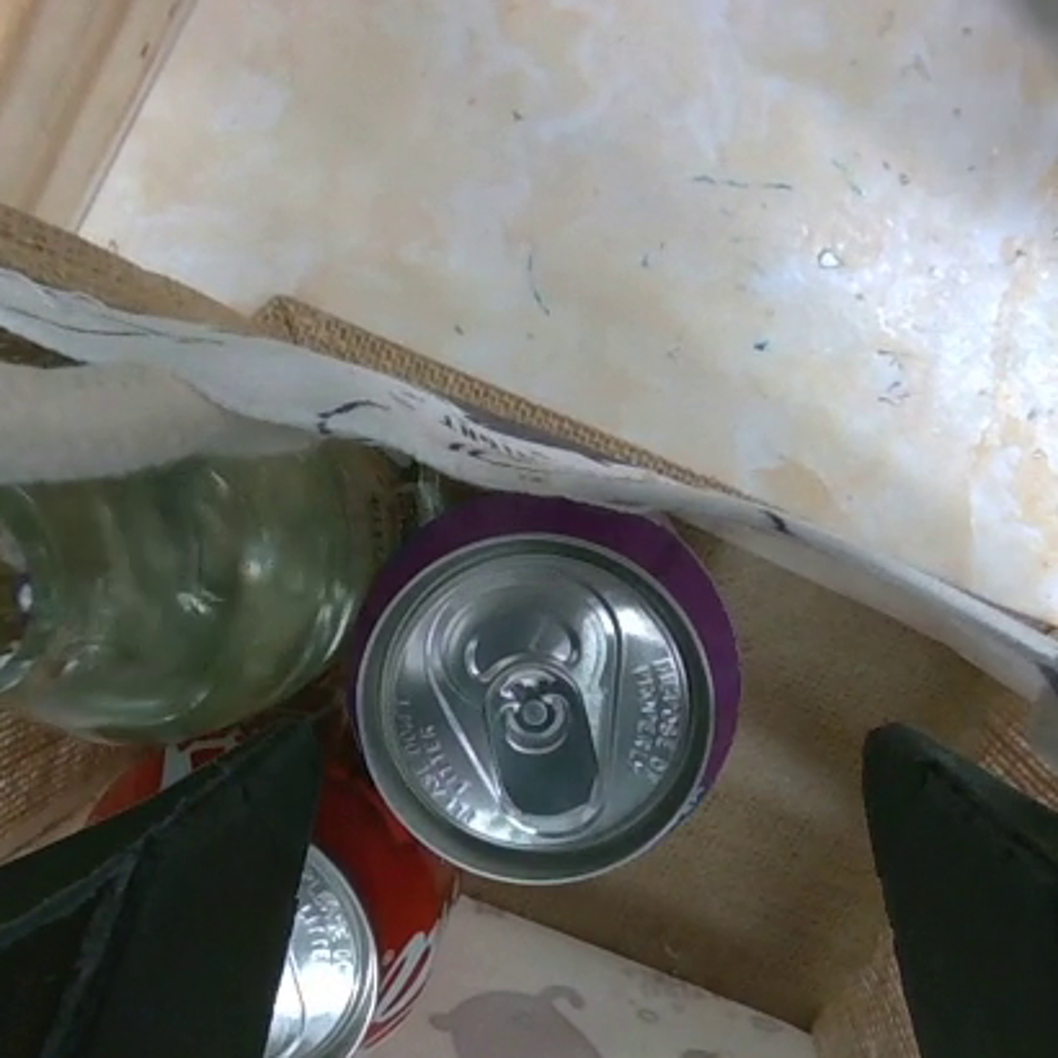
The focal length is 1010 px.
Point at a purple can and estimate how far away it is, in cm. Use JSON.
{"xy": [548, 656], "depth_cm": 15.0}
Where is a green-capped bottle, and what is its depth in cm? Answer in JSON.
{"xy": [156, 605], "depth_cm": 12.7}
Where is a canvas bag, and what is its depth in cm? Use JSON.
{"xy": [765, 878], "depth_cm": 27.2}
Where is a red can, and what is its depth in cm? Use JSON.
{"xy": [403, 883], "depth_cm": 16.5}
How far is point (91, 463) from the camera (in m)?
0.093
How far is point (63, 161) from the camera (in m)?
0.233
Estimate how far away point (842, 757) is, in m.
0.263
